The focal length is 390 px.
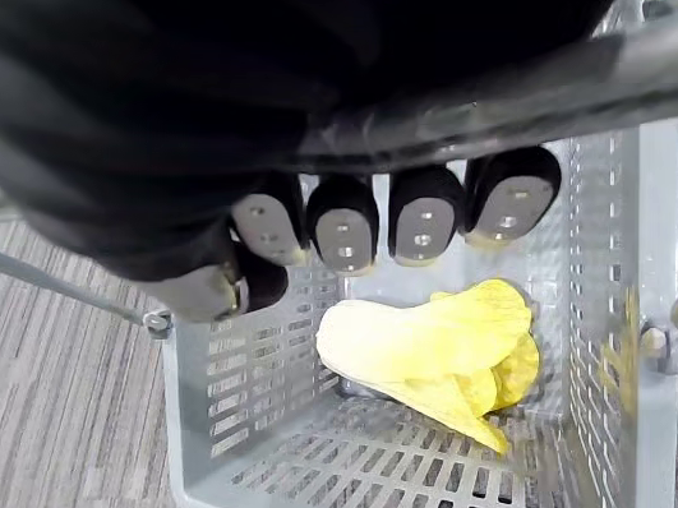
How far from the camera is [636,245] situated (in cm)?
14.5

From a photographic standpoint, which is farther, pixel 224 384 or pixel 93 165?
pixel 224 384

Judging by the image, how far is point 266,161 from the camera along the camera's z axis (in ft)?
0.225

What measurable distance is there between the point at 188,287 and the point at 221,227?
17mm

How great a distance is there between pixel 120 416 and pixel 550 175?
96.4 centimetres

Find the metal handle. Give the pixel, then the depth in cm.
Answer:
[659,49], 4.6 cm

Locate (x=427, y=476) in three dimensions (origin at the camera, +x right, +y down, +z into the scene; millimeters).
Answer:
(60, 152, 252)

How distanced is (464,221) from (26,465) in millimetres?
1119

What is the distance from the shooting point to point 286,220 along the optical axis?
88mm

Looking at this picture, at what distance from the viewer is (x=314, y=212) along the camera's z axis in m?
0.089

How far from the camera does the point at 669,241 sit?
0.136 metres

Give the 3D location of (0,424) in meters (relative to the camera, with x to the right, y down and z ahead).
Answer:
(-0.797, 0.402, 0.883)

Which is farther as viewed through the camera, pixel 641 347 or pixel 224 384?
pixel 224 384

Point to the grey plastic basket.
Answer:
(266,382)

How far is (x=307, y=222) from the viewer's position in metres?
0.092

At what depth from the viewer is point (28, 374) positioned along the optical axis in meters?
0.934

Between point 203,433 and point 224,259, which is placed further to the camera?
point 203,433

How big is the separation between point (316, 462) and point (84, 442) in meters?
0.785

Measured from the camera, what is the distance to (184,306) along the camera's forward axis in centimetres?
9.5

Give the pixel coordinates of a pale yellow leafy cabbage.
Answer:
(425,350)
